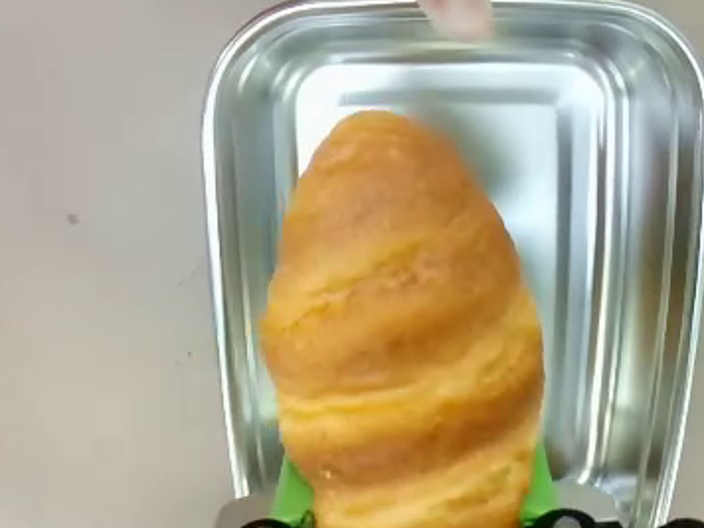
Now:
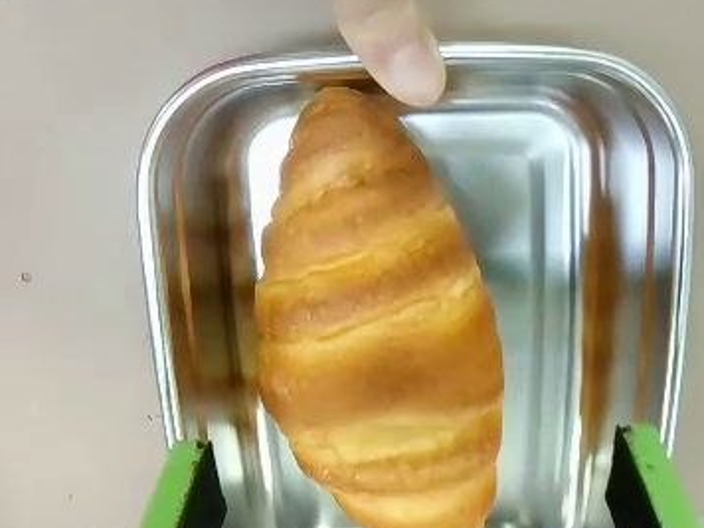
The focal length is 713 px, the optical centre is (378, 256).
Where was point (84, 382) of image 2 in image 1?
[125, 321]
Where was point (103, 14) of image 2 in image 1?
out of view
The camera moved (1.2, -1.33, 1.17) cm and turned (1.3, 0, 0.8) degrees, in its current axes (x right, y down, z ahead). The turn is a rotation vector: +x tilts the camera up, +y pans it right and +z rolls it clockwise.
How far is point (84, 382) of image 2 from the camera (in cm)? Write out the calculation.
Match in image 1: (125, 321)
Lens distortion: too large to triangulate
Depth by eye ≈ 22.6 cm
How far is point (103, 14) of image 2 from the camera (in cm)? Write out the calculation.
Match in image 1: out of view, so can't triangulate
Depth by eye ≈ 19.7 cm
